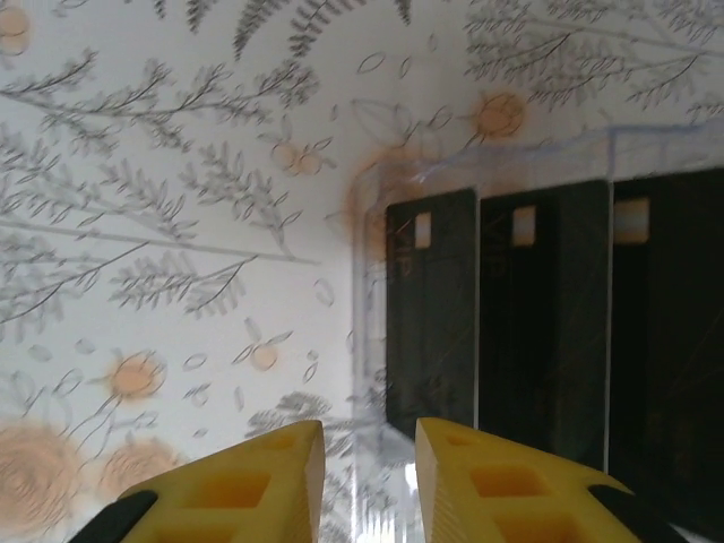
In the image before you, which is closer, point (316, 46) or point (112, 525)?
point (112, 525)

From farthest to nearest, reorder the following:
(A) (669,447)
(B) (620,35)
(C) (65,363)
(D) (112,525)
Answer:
1. (B) (620,35)
2. (C) (65,363)
3. (A) (669,447)
4. (D) (112,525)

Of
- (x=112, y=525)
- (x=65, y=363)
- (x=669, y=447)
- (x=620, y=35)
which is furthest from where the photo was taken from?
(x=620, y=35)

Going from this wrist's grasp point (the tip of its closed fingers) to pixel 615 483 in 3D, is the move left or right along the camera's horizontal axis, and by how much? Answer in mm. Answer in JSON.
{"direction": "right", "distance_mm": 36}

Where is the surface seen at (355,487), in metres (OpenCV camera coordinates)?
(-0.004, 0.086, 0.176)

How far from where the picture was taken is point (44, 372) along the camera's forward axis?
160 mm

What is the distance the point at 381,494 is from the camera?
0.581 feet

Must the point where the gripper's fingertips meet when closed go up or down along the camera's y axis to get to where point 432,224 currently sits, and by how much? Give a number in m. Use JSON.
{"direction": "up", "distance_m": 0.051}

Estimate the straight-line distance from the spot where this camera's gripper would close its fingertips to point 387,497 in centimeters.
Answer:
10.1

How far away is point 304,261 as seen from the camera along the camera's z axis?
17.1 cm

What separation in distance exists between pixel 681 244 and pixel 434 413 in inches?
3.38

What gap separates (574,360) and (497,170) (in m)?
0.09

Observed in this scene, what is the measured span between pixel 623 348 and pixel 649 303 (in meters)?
0.01

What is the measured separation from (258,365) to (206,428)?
31 millimetres

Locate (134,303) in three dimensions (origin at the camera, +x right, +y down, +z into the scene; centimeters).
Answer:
(-8.6, 1.2, 16.3)

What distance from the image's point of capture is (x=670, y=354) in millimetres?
109

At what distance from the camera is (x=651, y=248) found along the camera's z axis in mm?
110

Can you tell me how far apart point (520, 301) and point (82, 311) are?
0.15 m

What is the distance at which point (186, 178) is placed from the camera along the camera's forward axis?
0.16m

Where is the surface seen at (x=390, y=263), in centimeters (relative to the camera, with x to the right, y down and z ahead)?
(1.0, -0.3, 17.0)

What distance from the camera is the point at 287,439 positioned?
81 mm

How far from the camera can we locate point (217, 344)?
0.17 metres

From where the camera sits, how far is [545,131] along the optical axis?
182 millimetres

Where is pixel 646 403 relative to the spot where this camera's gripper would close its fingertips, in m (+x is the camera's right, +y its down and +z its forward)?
(0.071, -0.002, 0.019)

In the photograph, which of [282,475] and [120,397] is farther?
[120,397]

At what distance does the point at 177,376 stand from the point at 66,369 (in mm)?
40
